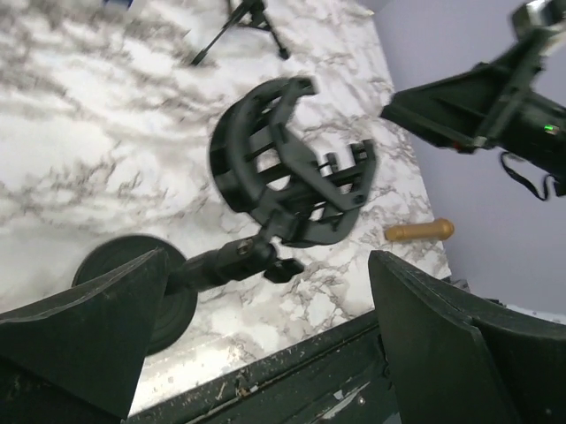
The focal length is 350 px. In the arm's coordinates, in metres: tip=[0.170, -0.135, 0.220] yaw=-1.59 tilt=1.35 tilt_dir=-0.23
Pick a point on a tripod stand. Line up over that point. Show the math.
Tripod stand: pixel (258, 15)
Spot straight below the gripper: (110, 308)
Offset right in the image: about 0.102 m
Offset up in the image: about 0.394 m
Image right, in the arm's axes = (cos(yaw), sin(yaw)) = (cos(-1.59), sin(-1.59)) = (-0.019, -1.000)
Image up, in the arm's axes = (-sin(yaw), cos(yaw)) = (1.000, -0.019)
Move = offset right * image right + offset up * image up = 0.102 * (-0.019, -1.000) + 0.394 * (1.000, -0.019) = (0.392, -0.109) m
Goal = tip + move = (0.170, -0.135) + (0.392, -0.109) = (0.562, -0.244) m
Length of the move = sqrt(0.392^2 + (-0.109)^2) = 0.407 m
Lined up before moving (within 0.02 m)? 0.407 >= 0.02, so no
